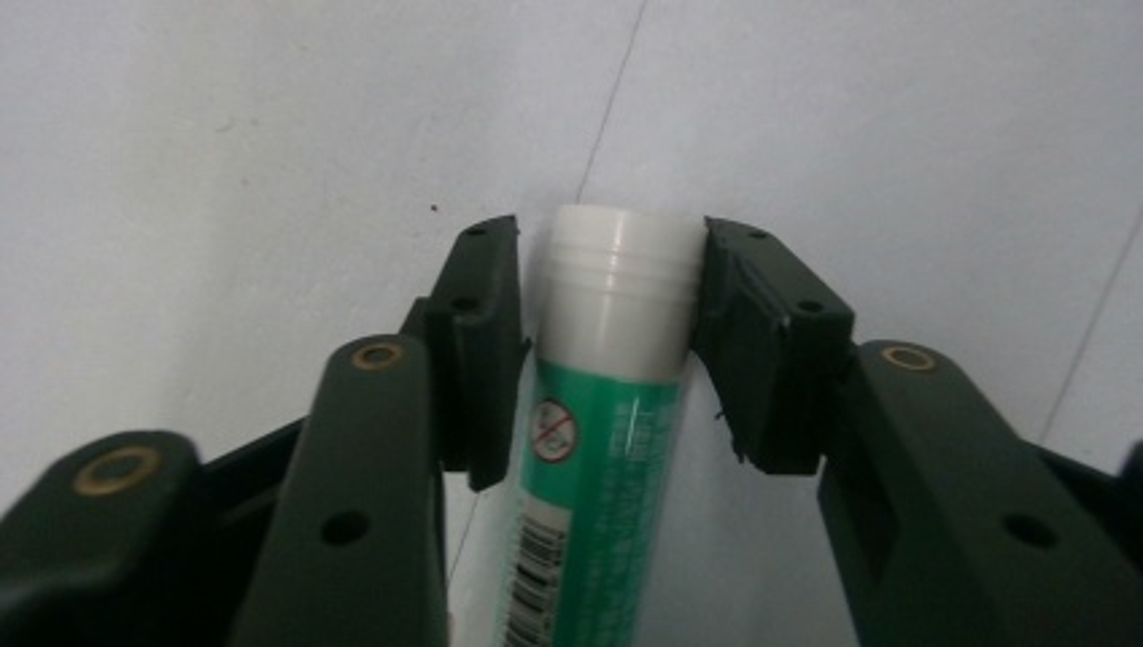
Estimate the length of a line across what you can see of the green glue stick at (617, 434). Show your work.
Real span ≈ 2.2 cm
Edges: (533, 423), (669, 441)
Span in pixels = √((669 - 533)² + (441 - 423)²) = 137 px
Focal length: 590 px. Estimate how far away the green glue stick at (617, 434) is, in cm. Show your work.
Depth = focal length · real span / span in pixels = 590 · 2.2 / 137 = 9.5 cm
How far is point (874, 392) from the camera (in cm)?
6.8
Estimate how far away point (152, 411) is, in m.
0.13
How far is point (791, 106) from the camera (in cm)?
10.6
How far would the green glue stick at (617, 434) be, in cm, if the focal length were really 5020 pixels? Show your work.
Depth = focal length · real span / span in pixels = 5020 · 2.2 / 137 = 80.6 cm
